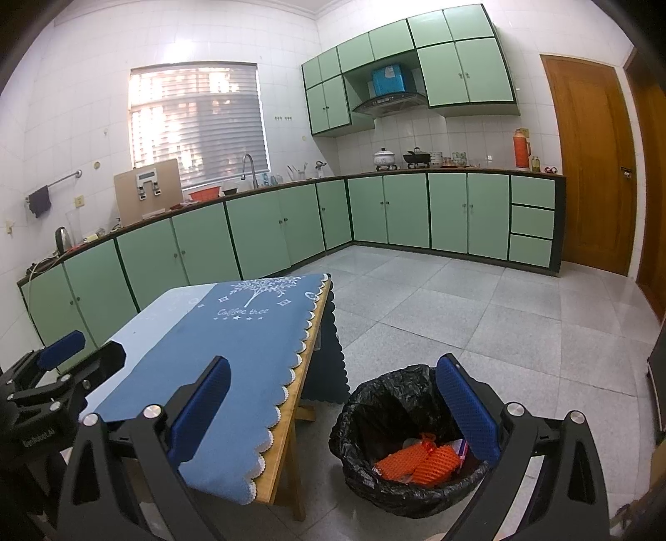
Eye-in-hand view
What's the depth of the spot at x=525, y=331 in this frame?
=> 1.04 metres
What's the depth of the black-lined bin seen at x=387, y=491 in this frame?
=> 0.31 metres
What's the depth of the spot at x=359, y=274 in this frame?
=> 2.04 metres
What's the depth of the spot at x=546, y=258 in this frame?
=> 1.47 metres
